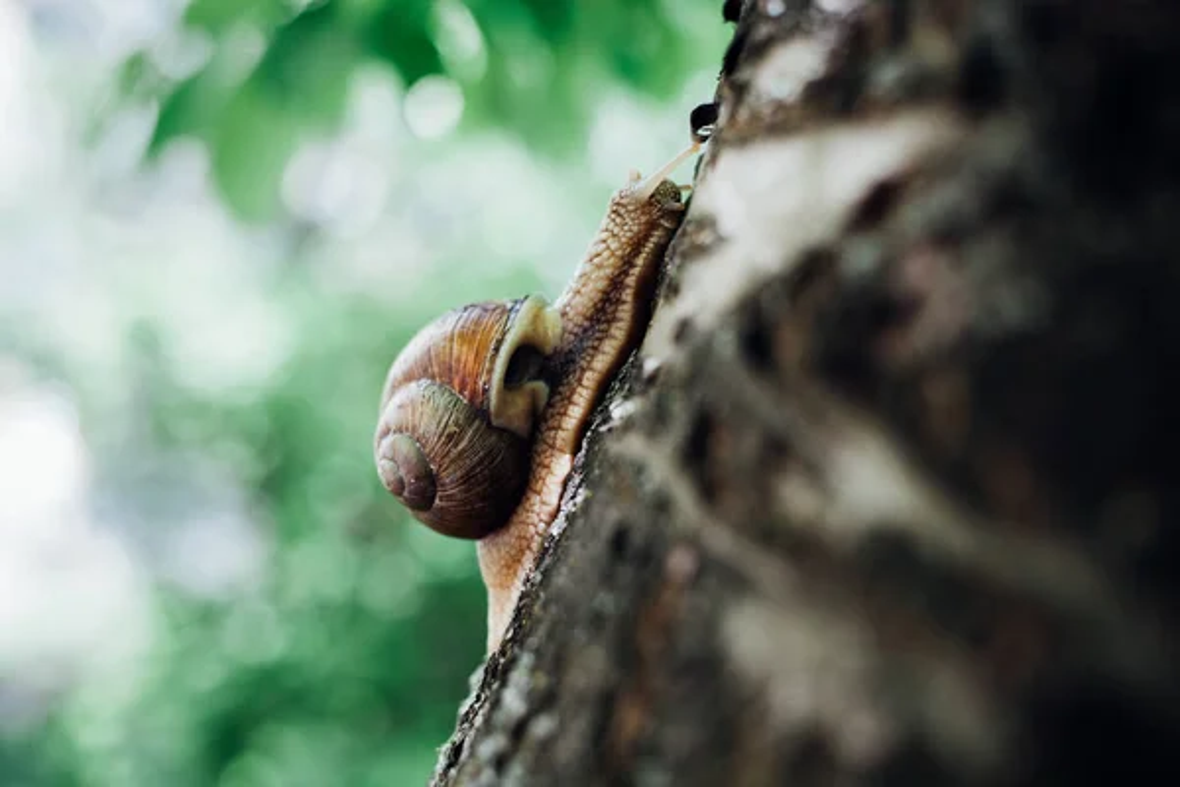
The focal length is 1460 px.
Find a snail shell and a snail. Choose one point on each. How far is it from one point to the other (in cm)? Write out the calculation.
Snail shell: pixel (467, 414), depth ≈ 22.5 cm
Snail: pixel (520, 394), depth ≈ 22.4 cm
Difference across the image ≈ 0.9 cm
Depth difference = 22.5 − 22.4 = 0.1 cm
Straight-line distance = √(difference across the image² + depth difference²) = √(0.9² + 0.1²) = 0.9 cm
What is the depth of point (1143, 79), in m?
0.127
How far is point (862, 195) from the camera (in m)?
0.136
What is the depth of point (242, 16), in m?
0.279
